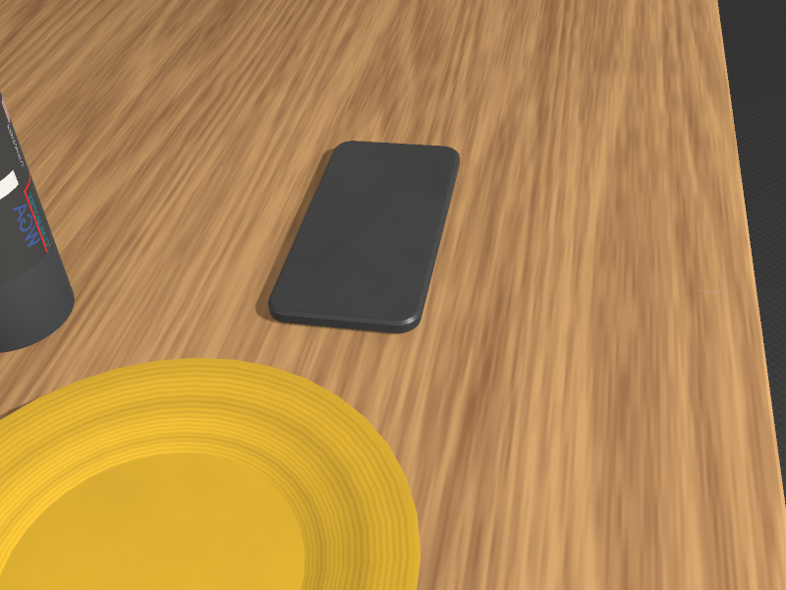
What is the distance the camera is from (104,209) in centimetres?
54.2

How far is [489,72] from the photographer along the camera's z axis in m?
0.64

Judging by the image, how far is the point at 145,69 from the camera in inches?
26.41

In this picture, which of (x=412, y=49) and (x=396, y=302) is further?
(x=412, y=49)

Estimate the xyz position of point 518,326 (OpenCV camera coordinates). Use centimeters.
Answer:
(6.0, 1.5, 45.1)

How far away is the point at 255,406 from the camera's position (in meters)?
0.40

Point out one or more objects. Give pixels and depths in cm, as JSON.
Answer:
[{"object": "phone", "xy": [368, 239], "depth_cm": 49.5}]

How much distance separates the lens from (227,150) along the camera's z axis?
58.3cm

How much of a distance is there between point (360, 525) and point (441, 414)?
74mm

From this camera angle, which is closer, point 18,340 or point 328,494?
point 328,494

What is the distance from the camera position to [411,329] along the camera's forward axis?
1.477 ft

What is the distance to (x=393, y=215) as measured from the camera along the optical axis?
50.9 centimetres

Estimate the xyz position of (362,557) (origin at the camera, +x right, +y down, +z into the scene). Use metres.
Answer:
(-0.011, 0.096, 0.345)

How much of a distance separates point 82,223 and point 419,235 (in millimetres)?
193

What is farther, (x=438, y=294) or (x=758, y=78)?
(x=758, y=78)

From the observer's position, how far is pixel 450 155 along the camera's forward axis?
55.1 cm

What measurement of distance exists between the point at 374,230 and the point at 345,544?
0.20 metres

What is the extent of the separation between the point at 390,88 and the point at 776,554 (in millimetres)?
394
